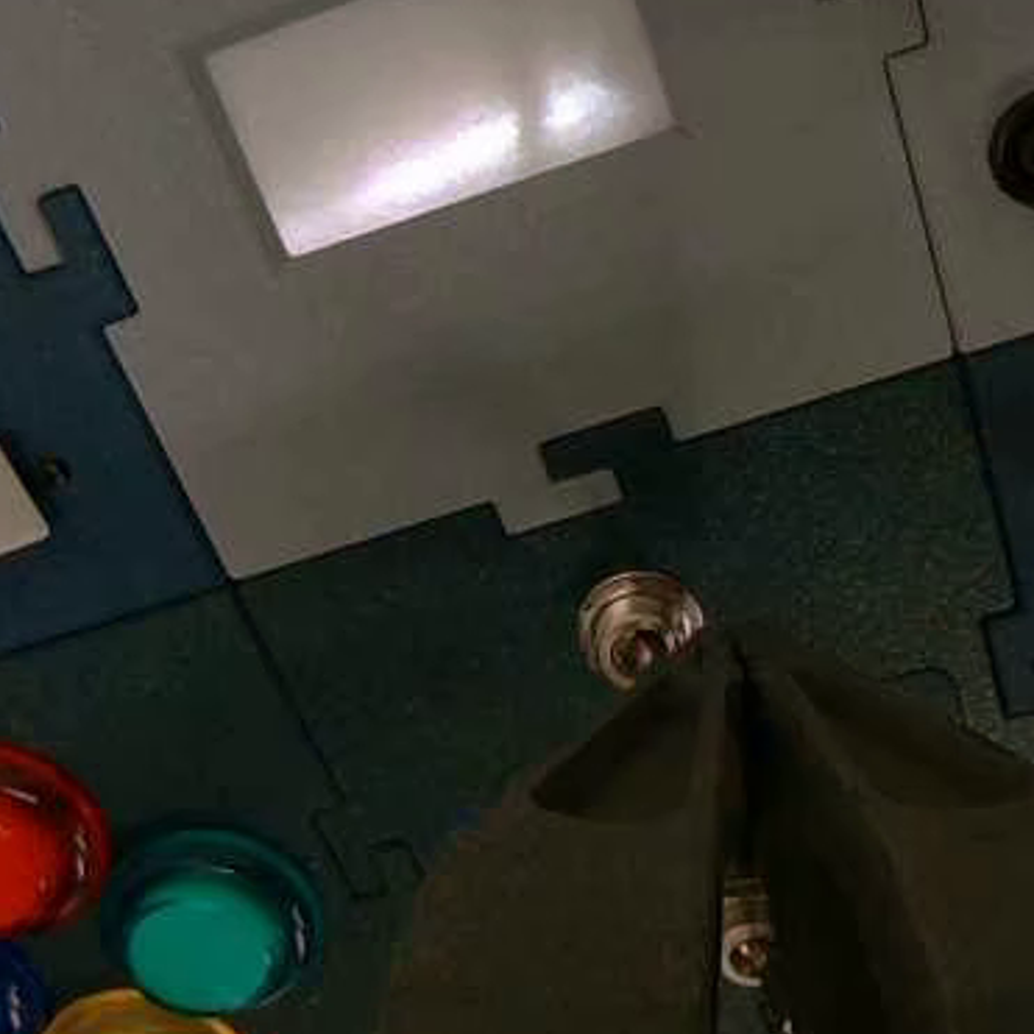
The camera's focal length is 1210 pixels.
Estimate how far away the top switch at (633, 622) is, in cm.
16.0
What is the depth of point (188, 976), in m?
0.172
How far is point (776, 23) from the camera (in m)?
0.136
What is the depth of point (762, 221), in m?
0.144
